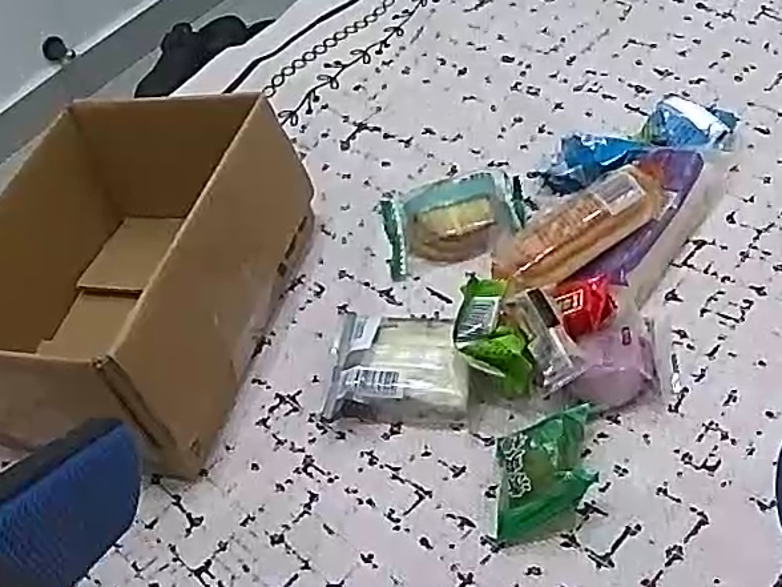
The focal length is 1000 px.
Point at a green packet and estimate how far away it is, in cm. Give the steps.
Pixel: (541, 471)
Endpoints: (538, 421), (545, 534)
Span in pixels = sqrt((545 - 538)^2 + (534 - 421)^2) = 113 px
Actual span: about 4.9 cm
Depth = focal length * actual span / span in pixels = 1000 * 4.9 / 113 = 43.4 cm
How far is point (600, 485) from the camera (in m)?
0.42
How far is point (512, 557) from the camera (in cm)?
40.1
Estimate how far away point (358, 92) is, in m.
0.70
